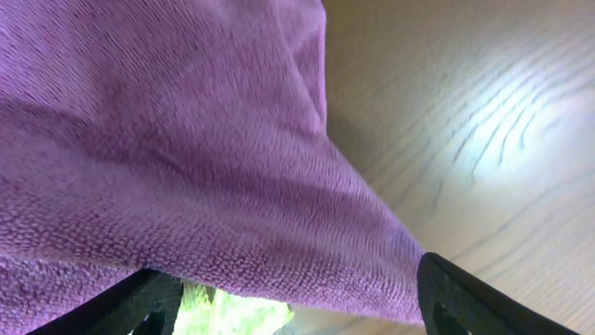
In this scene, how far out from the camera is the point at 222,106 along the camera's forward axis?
0.126 m

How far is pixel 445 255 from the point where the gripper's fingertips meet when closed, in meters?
0.169

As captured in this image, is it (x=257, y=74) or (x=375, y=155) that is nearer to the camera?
(x=257, y=74)

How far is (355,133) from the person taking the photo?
0.562ft

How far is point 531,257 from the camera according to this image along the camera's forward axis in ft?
0.838

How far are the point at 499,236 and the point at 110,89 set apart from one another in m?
0.275

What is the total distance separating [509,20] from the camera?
192mm

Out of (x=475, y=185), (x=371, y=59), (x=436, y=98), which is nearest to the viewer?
(x=371, y=59)

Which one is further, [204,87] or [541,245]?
[541,245]

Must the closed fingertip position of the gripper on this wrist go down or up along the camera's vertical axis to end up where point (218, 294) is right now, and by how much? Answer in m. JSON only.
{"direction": "down", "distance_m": 0.030}

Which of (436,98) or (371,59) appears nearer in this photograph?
(371,59)

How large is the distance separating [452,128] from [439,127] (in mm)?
11

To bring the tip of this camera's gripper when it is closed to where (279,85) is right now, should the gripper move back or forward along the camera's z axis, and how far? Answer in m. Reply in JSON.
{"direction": "forward", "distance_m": 0.038}

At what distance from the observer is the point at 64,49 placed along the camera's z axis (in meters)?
0.110

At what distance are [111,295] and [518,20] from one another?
257 mm

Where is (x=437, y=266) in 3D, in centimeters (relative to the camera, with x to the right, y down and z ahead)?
(3.9, 2.8, 8.3)

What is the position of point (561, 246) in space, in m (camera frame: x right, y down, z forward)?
(0.238, 0.071, 0.267)

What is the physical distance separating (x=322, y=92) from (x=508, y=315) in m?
0.120

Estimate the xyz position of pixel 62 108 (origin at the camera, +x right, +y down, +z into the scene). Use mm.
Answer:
(-86, -21, 111)

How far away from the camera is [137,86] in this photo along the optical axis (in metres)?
0.118

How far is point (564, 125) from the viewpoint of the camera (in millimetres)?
232

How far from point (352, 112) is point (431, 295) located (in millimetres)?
106

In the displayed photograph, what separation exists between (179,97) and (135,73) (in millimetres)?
19

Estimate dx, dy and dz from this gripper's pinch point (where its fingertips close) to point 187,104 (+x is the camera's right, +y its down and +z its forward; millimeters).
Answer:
(-43, -60, 27)

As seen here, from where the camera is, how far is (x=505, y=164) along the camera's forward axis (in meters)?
0.220

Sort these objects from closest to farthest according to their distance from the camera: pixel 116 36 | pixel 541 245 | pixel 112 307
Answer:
pixel 112 307 → pixel 116 36 → pixel 541 245

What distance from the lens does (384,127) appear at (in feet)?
0.581
